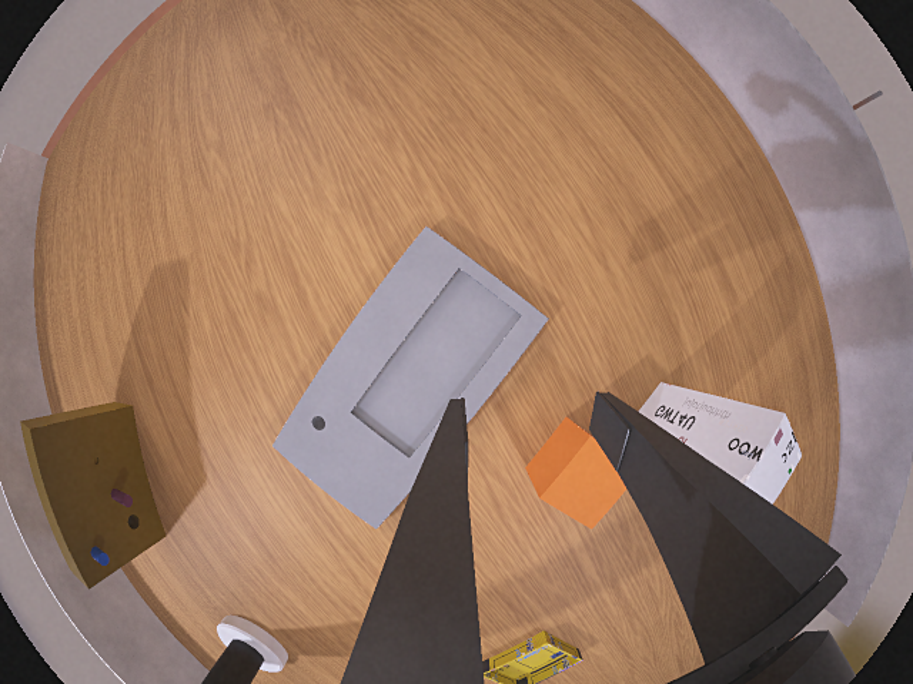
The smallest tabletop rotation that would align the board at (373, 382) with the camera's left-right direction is 52°.
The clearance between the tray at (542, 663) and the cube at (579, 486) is 6 inches.
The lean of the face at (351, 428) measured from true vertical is 90°.
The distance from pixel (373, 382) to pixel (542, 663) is 13 inches.
